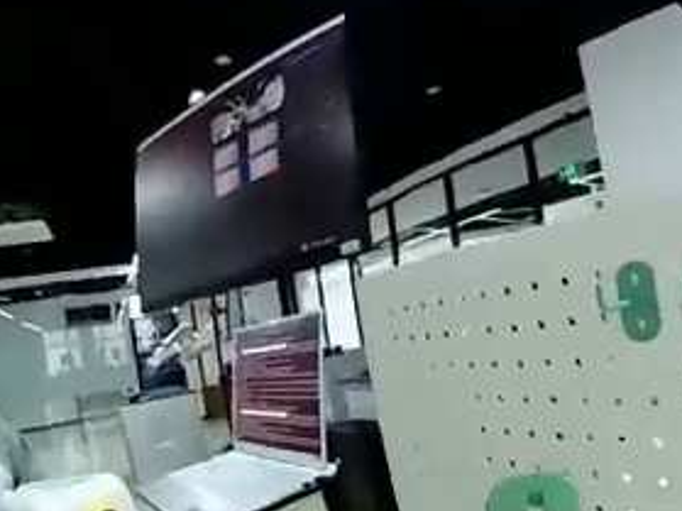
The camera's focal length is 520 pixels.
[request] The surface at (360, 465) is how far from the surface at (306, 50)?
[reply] 86.8 in
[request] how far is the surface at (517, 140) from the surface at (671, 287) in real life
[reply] 159.3 in
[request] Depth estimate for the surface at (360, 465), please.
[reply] 97.7 in
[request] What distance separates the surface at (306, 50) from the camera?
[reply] 29.4 in
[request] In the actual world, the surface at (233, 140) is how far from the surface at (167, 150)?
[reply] 8.6 in
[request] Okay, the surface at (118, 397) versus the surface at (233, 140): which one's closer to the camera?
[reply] the surface at (233, 140)
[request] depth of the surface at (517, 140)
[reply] 156.1 in
